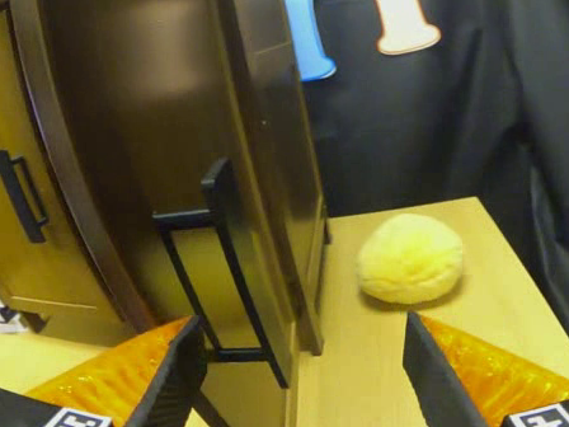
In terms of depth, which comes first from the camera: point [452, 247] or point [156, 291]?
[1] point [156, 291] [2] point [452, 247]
1
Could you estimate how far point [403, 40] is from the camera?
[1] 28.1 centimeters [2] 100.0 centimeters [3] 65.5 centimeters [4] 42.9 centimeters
2
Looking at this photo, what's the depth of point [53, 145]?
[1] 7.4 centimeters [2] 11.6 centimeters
2
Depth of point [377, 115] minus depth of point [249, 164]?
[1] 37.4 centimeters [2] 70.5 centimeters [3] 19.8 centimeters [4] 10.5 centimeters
2
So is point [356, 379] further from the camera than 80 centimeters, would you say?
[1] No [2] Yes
1
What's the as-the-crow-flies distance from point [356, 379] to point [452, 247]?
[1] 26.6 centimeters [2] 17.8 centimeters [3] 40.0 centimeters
1
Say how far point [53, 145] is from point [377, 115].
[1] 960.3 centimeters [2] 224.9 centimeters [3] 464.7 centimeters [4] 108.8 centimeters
4
